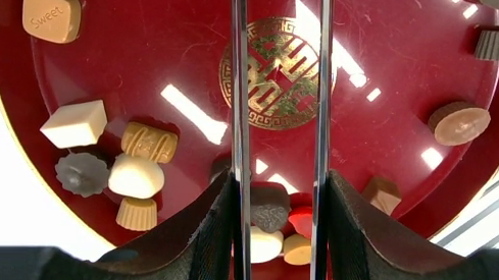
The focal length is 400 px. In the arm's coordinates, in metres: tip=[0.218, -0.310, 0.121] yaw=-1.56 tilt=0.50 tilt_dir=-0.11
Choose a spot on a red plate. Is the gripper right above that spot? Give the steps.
Red plate: pixel (148, 52)
Going straight down, the gripper lands at: (269, 97)
Error right in the image: about -0.070 m
Error up in the image: about 0.029 m
Image right, in the arm's axes = (cos(yaw), sin(yaw)) = (cos(-1.56), sin(-1.56)) = (0.011, -1.000)
Image up, in the arm's axes = (-sin(yaw), cos(yaw)) = (1.000, 0.011)
Move = error right * image right + error up * image up = -0.070 * (0.011, -1.000) + 0.029 * (1.000, 0.011) = (0.028, 0.070) m
Target = tip + move = (0.218, -0.310) + (0.028, 0.070) = (0.246, -0.240) m
Length of the move = sqrt(0.028^2 + 0.070^2) = 0.075 m
Lined up (within 0.02 m)? 0.075 >= 0.02, so no
